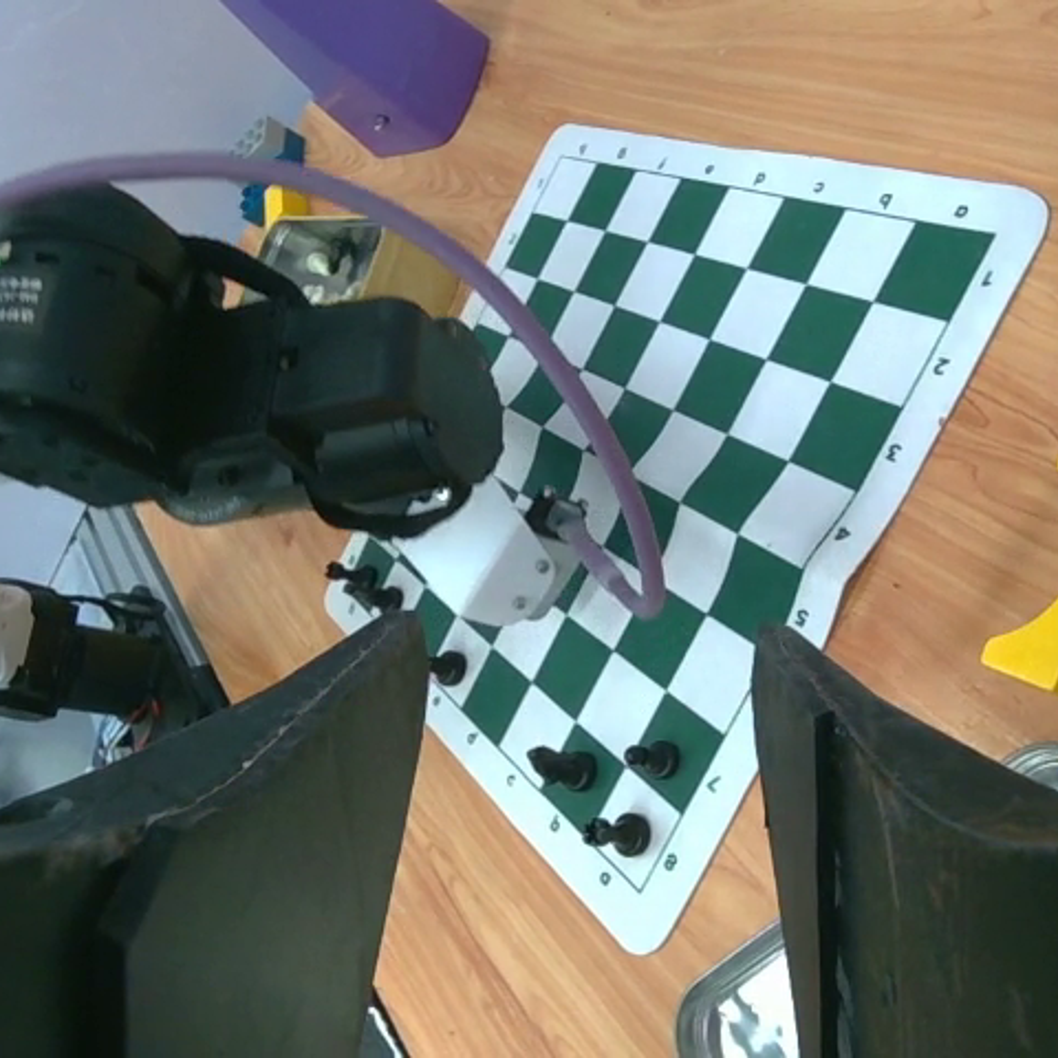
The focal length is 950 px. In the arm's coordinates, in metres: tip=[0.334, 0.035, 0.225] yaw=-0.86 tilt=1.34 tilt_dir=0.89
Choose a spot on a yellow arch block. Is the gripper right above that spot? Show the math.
Yellow arch block: at (1043, 651)
Going straight down, the gripper lands at: (1013, 778)
Error right in the image ≈ 0.022 m
Error up in the image ≈ 0.032 m
Image right, in the arm's axes = (cos(yaw), sin(yaw)) = (cos(-0.86), sin(-0.86)) = (0.652, -0.758)
Image up, in the arm's axes = (-sin(yaw), cos(yaw)) = (0.758, 0.652)
Move = error right · image right + error up · image up = 0.022 · (0.652, -0.758) + 0.032 · (0.758, 0.652) = (0.039, 0.004) m
New position = tip + move = (0.334, 0.035) + (0.039, 0.004) = (0.373, 0.039) m
Length of the move = √(0.039² + 0.004²) = 0.039 m
Lined up (within 0.02 m)? 0.039 ≥ 0.02, so no
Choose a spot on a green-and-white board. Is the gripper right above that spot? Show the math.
Green-and-white board: at (772, 292)
Going straight down, the gripper lands at: (1013, 778)
Error right in the image ≈ -0.070 m
Error up in the image ≈ 0.220 m
Image right, in the arm's axes = (cos(yaw), sin(yaw)) = (cos(-0.86), sin(-0.86)) = (0.652, -0.758)
Image up, in the arm's axes = (-sin(yaw), cos(yaw)) = (0.758, 0.652)
Move = error right · image right + error up · image up = -0.070 · (0.652, -0.758) + 0.220 · (0.758, 0.652) = (0.121, 0.197) m
New position = tip + move = (0.334, 0.035) + (0.121, 0.197) = (0.455, 0.232) m
Length of the move = √(0.121² + 0.197²) = 0.231 m
Lined up (within 0.02 m)? 0.231 ≥ 0.02, so no
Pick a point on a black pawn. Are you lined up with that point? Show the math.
Black pawn: at (629, 832)
Going straight down, the gripper lands at: (1013, 778)
Error right in the image ≈ -0.154 m
Error up in the image ≈ -0.007 m
Image right, in the arm's axes = (cos(yaw), sin(yaw)) = (cos(-0.86), sin(-0.86)) = (0.652, -0.758)
Image up, in the arm's axes = (-sin(yaw), cos(yaw)) = (0.758, 0.652)
Move = error right · image right + error up · image up = -0.154 · (0.652, -0.758) + (-0.007) · (0.758, 0.652) = (-0.106, 0.112) m
New position = tip + move = (0.334, 0.035) + (-0.106, 0.112) = (0.228, 0.147) m
Length of the move = √((-0.106)² + 0.112²) = 0.154 m
Lined up (within 0.02 m)? 0.154 ≥ 0.02, so no
